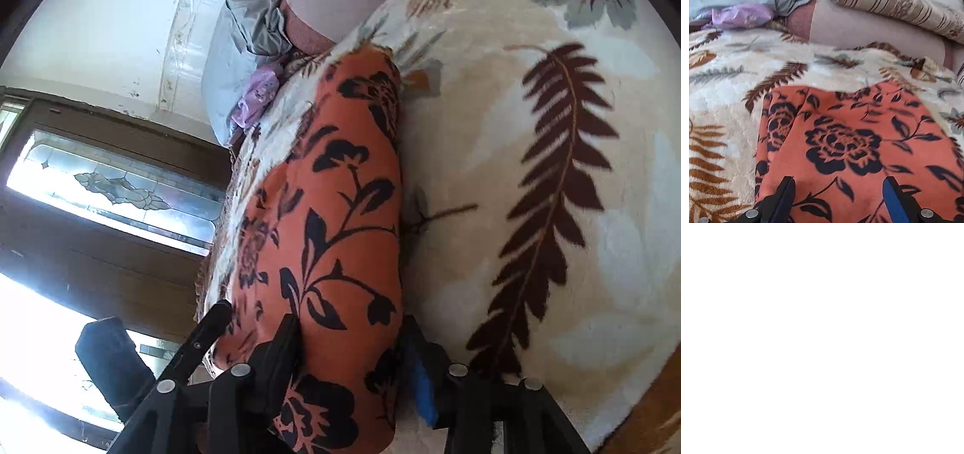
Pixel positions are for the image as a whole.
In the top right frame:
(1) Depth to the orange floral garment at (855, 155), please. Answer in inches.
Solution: approximately 5.9in
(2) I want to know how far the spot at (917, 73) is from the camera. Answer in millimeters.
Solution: approximately 575mm
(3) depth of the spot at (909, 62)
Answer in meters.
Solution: approximately 0.593m
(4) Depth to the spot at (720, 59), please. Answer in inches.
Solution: approximately 14.3in
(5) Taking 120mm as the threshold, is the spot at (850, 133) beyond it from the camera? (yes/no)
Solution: yes
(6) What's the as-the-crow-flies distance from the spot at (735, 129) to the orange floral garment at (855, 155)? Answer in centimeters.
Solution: approximately 15.8cm
